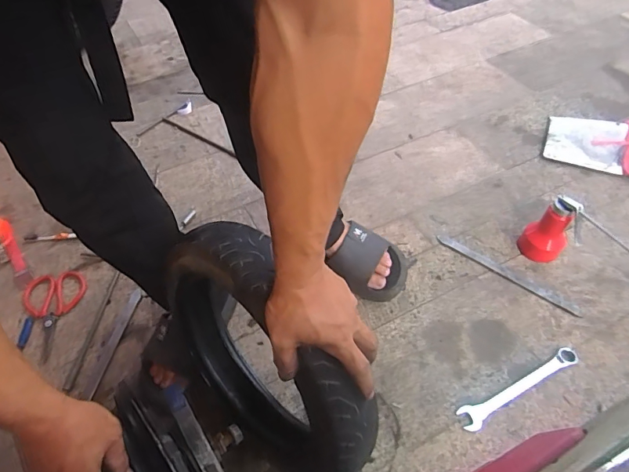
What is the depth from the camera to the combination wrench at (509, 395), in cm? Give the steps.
Opposite edges: (463, 426), (578, 358)
Actual size across the line of sight ≈ 22.6 cm
Size in pixels = √((578 - 463)² + (426 - 358)²) = 134 px
Focal length ≈ 440 px
Distance from the camera = focal length × actual size / size in pixels = 440 × 22.6 / 134 = 74.2 cm
